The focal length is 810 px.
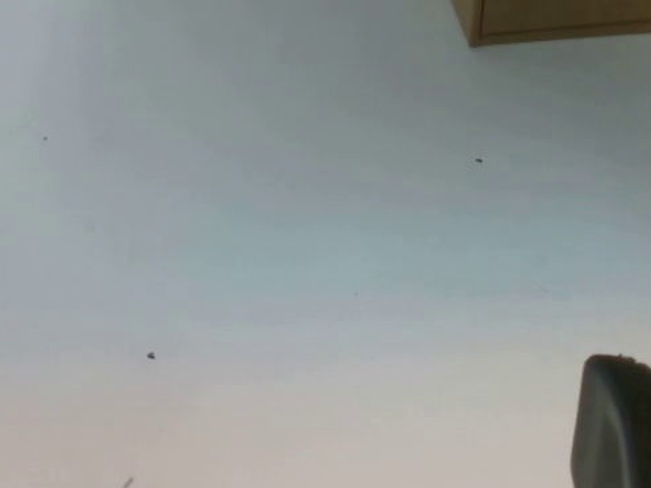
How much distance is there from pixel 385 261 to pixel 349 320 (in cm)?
2.1

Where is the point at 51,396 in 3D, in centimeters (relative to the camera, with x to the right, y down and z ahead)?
(-6.2, 3.4, 18.5)

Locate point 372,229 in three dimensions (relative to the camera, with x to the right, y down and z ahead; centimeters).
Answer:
(1.2, -0.4, 21.6)

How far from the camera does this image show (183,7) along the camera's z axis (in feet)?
1.011

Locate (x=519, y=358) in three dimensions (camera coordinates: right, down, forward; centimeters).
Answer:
(4.4, 2.6, 18.5)

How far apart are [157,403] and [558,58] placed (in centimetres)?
16.9

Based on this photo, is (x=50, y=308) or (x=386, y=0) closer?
(x=50, y=308)

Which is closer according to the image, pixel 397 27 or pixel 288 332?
pixel 288 332

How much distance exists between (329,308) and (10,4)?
207 mm

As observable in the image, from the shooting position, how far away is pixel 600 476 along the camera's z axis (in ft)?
0.339

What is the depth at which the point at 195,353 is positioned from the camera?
191 millimetres

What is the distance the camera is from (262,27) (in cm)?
29.3

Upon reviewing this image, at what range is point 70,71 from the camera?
0.929ft

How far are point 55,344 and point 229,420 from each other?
4.9 cm

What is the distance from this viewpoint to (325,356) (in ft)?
0.618

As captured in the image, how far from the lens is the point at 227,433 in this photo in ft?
0.576

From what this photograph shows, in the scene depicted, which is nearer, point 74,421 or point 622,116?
point 74,421

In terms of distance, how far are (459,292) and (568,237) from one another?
0.034 m

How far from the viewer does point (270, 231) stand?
0.218m

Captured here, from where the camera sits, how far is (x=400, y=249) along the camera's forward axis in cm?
21.0

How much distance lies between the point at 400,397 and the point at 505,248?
0.173ft
